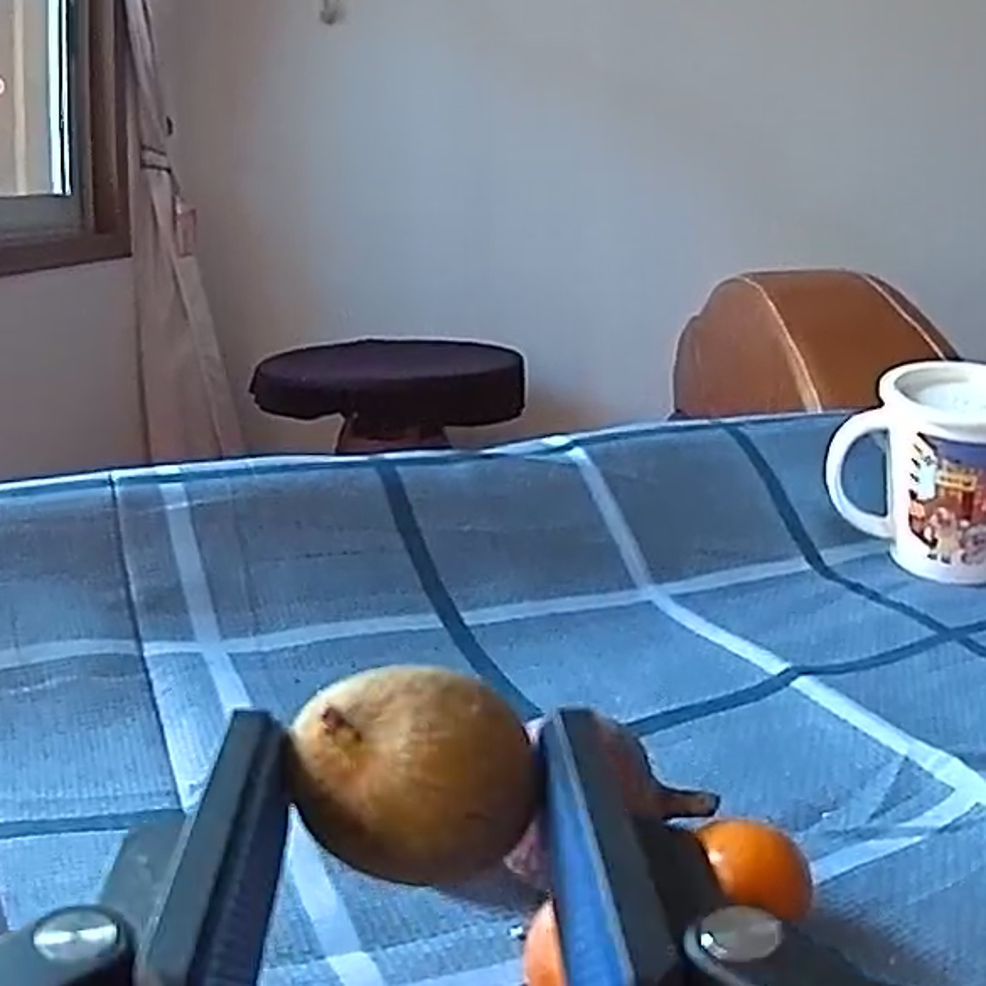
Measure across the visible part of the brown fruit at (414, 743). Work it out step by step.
Real size ~ 2.5 cm
Endpoints: (414, 666), (414, 884)
Apparent size = 884 - 666 = 218 px
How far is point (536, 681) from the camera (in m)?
0.402
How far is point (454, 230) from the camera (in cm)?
254.4
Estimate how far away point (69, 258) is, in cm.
212.6
